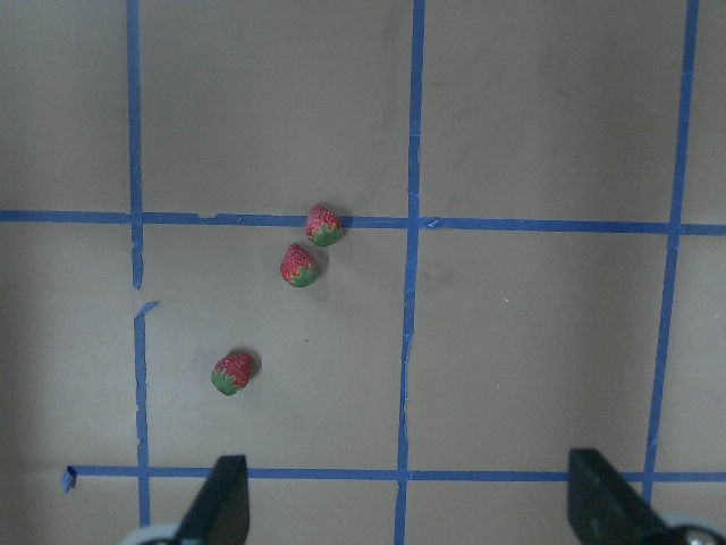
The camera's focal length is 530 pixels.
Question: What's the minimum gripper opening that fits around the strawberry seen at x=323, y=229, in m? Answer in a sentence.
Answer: The physical width of the strawberry seen at x=323, y=229 comes out to 0.031 meters.

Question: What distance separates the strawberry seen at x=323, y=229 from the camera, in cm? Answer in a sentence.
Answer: The distance from the camera to the strawberry seen at x=323, y=229 is 43.7 centimeters.

